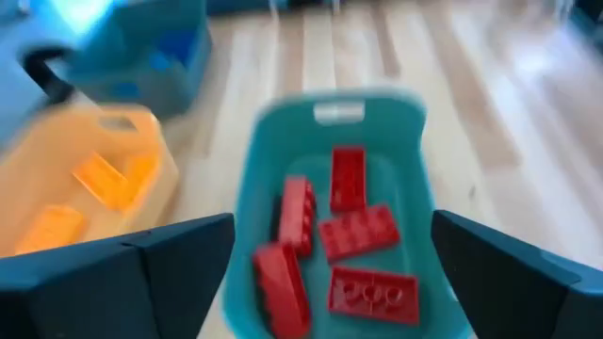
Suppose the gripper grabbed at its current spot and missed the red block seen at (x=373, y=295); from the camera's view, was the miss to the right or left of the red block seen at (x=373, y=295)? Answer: left
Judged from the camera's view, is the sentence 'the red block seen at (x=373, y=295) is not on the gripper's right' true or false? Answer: false
